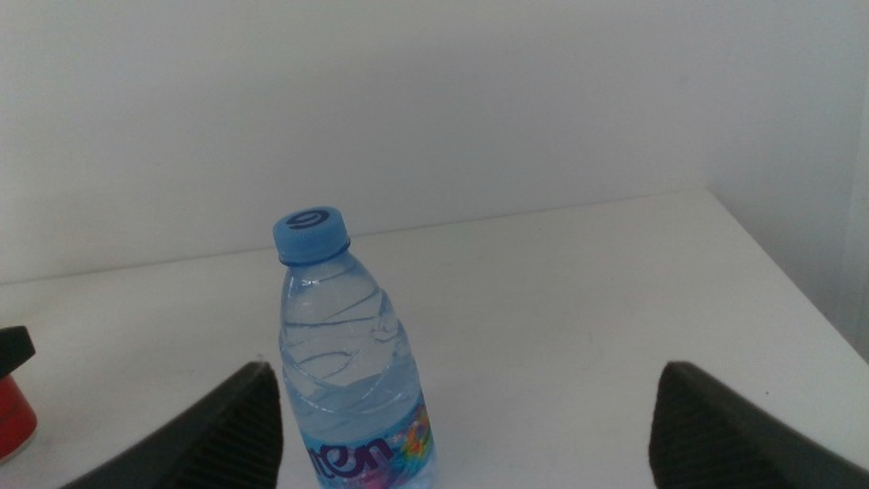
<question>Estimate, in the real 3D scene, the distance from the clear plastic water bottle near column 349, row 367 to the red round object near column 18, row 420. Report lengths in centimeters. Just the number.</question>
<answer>28.7</answer>
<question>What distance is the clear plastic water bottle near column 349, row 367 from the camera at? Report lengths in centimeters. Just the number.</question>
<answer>28.0</answer>
